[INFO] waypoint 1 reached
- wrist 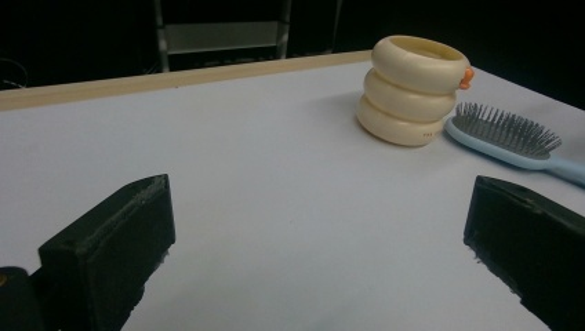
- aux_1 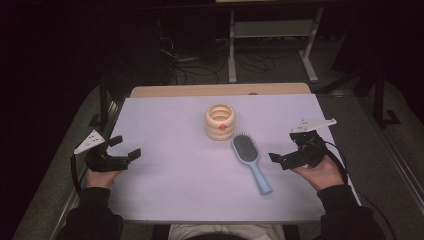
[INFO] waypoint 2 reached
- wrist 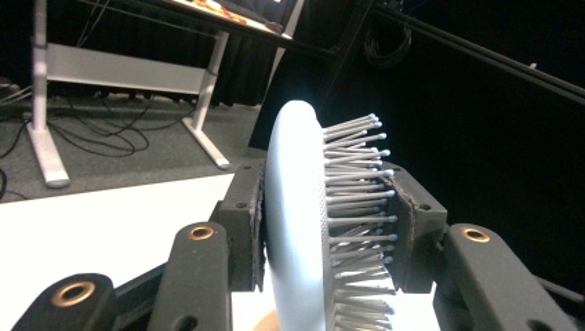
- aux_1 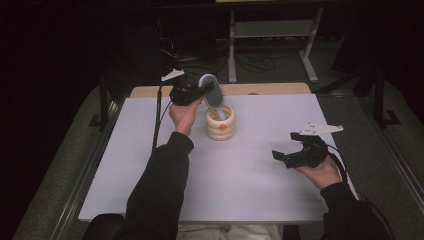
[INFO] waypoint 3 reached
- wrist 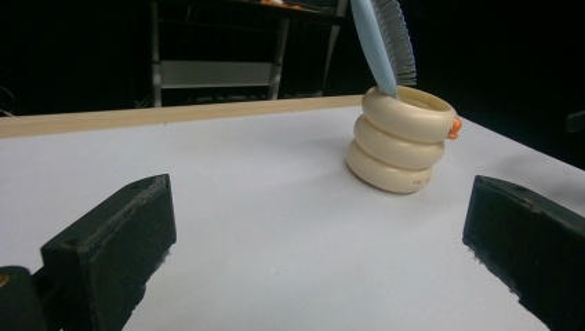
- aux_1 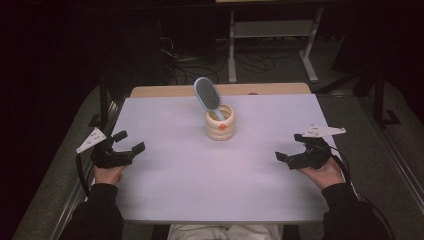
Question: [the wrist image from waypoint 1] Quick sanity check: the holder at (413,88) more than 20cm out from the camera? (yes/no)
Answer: yes

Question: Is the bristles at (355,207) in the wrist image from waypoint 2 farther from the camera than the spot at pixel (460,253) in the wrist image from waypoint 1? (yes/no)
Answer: no

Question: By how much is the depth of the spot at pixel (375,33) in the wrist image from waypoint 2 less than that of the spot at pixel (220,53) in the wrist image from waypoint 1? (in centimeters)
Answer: 36.0cm

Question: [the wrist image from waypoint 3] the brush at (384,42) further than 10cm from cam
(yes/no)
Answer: yes

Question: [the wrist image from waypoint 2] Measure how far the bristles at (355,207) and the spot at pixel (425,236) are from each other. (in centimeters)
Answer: 2.3cm

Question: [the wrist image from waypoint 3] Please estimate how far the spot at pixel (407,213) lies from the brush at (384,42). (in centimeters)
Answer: 17.0cm

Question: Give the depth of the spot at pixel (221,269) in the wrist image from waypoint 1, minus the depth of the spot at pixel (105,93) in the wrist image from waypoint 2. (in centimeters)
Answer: -147.9cm

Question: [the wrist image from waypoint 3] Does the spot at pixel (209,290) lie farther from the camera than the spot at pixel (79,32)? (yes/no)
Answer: no

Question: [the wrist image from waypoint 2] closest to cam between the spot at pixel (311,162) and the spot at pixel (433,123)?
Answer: the spot at pixel (311,162)

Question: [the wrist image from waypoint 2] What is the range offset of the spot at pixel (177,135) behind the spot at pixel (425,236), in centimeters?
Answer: 158.7cm

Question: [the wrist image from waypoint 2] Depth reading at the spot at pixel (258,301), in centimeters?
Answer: 26.7cm

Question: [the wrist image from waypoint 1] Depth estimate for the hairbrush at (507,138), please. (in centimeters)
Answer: 34.1cm

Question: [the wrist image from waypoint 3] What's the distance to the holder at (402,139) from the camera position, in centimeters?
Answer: 30.2cm

